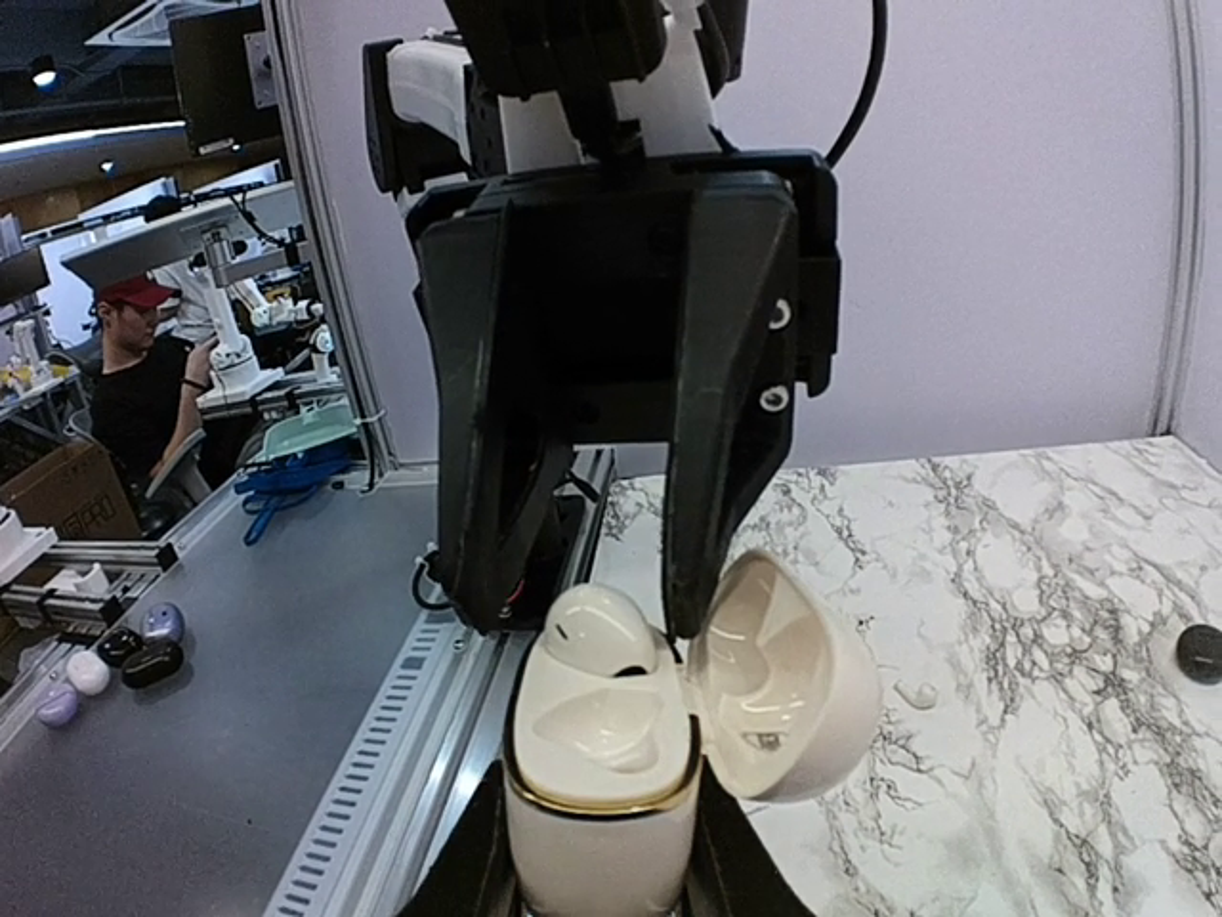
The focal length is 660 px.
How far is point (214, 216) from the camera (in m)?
0.763
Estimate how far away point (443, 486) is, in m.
0.106
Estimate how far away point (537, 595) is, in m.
0.536
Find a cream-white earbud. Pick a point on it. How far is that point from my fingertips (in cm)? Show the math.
Where the fingertips would meet: at (601, 787), depth ≈ 9.4 cm
Cream-white earbud: at (596, 631), depth ≈ 8.4 cm
Forward = object depth - fingertip depth = 8.4 - 9.4 = -1.0 cm
Right of the fingertips ≈ -0.1 cm
Down from the fingertips ≈ -2.9 cm
Distance = √(forward² + right² + down²) = √((-1.0)² + (-0.1)² + (-2.9)²) = 3.1 cm
